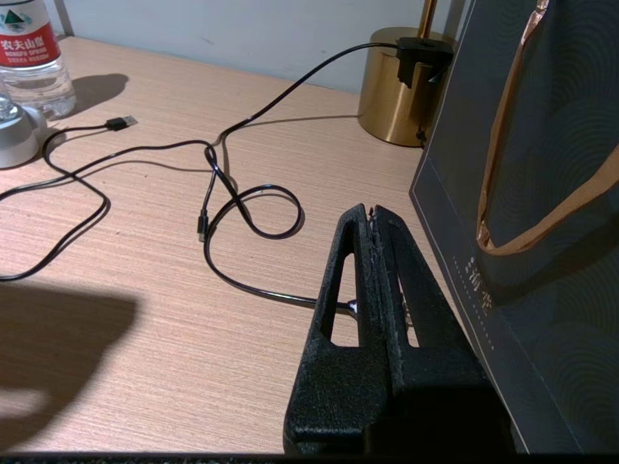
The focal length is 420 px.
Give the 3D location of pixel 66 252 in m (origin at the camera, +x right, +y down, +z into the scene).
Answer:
(-0.200, 0.017, 0.356)

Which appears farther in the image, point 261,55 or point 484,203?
point 261,55

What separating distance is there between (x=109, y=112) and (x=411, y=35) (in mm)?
375

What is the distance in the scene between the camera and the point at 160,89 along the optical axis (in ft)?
1.832

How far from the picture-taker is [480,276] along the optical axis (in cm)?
32.3

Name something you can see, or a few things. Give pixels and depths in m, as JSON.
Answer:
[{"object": "dark paper bag", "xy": [598, 193], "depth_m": 0.166}]

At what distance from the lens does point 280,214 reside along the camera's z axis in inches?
16.21

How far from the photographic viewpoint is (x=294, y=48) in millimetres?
588

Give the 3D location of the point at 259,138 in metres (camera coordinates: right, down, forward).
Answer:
(-0.058, -0.110, 0.500)

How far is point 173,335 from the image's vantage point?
1.019 feet

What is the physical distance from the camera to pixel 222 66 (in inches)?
24.62

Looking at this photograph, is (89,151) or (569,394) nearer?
(569,394)

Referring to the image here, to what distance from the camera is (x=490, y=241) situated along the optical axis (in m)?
0.276

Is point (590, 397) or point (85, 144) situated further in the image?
point (85, 144)

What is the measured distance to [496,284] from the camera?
299 mm

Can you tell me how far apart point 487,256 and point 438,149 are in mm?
121

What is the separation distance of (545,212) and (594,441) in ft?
0.419
